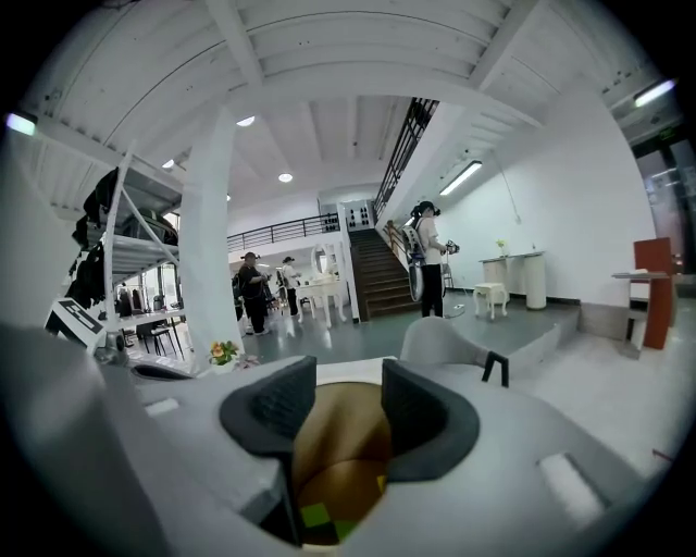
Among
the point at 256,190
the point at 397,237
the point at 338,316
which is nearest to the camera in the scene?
the point at 338,316

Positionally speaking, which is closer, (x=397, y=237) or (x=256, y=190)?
(x=397, y=237)

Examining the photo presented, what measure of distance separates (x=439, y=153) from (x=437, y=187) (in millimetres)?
1397

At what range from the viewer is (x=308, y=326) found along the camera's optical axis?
289.1 centimetres

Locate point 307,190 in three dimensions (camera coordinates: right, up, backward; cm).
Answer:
(-171.8, 349.9, -594.8)

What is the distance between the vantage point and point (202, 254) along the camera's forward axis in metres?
0.732

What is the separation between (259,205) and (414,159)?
6.081m

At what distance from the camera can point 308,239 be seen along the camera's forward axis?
5.957 m

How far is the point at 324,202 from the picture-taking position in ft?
20.529

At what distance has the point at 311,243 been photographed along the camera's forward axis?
596.0 centimetres

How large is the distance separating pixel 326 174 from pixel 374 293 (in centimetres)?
535.2

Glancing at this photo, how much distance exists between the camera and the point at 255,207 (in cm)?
588.9

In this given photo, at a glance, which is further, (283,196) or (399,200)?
(283,196)

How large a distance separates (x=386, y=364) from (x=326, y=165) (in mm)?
7431

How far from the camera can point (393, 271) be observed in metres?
3.805

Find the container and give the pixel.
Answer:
(339,435)

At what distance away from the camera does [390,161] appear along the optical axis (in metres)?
3.667

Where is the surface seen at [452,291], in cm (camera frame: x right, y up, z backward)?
(261.5, -31.0, -378.5)
